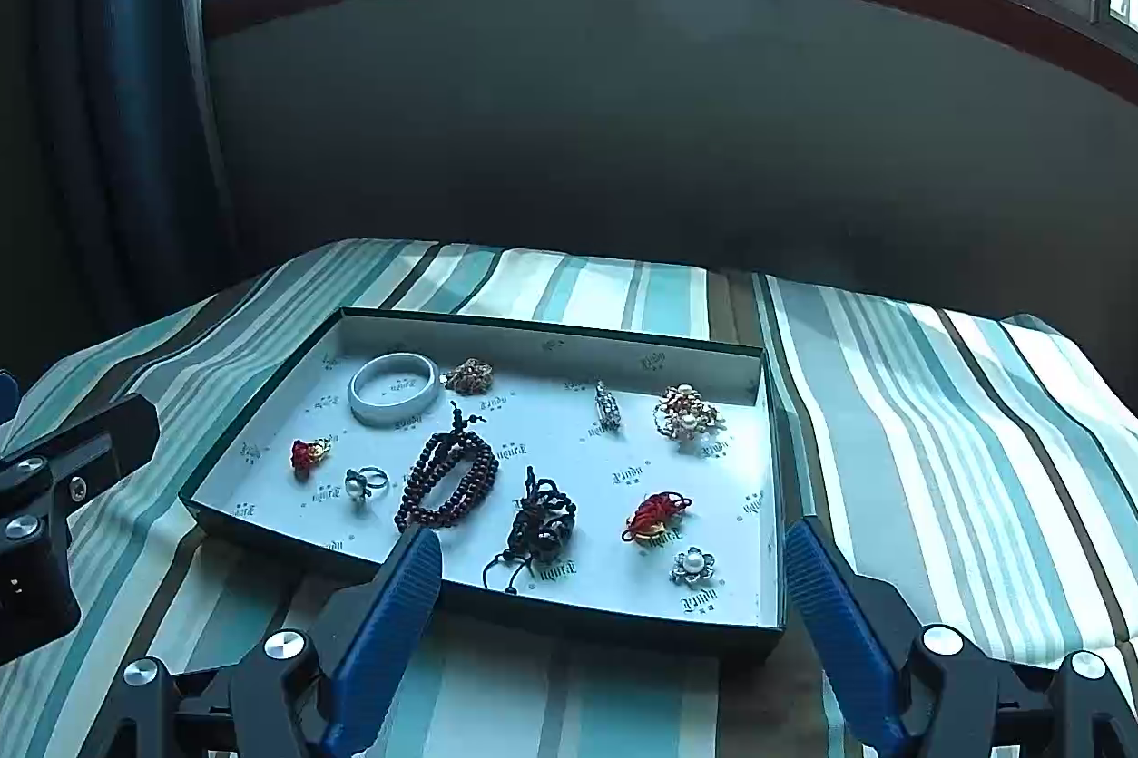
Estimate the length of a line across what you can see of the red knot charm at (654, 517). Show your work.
Real size ~ 3.5 cm
Endpoints: (635, 543), (673, 492)
Apparent size = sqrt((673 - 635)**2 + (543 - 492)**2) = 64 px
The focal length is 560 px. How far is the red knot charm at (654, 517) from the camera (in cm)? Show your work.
Depth = focal length * real size / apparent size = 560 * 3.5 / 64 = 30.6 cm
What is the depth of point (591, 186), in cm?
78.0
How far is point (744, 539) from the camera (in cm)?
29.2
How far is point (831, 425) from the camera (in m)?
0.372
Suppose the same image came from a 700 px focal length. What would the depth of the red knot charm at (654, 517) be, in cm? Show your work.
Depth = focal length * real size / apparent size = 700 * 3.5 / 64 = 38.3 cm
